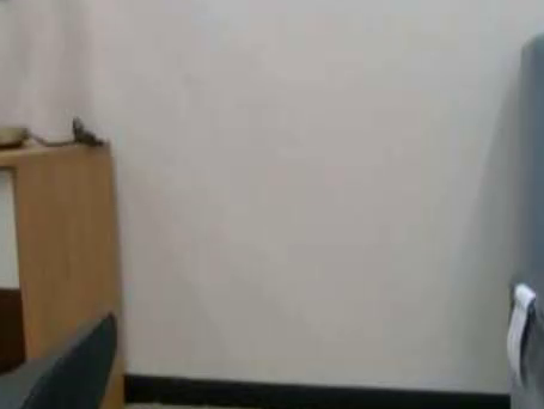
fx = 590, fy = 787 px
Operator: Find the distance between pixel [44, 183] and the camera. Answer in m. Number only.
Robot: 1.03
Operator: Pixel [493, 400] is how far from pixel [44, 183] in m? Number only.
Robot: 0.90
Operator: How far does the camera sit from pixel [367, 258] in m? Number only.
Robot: 1.18
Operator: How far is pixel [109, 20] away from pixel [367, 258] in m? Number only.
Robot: 0.65
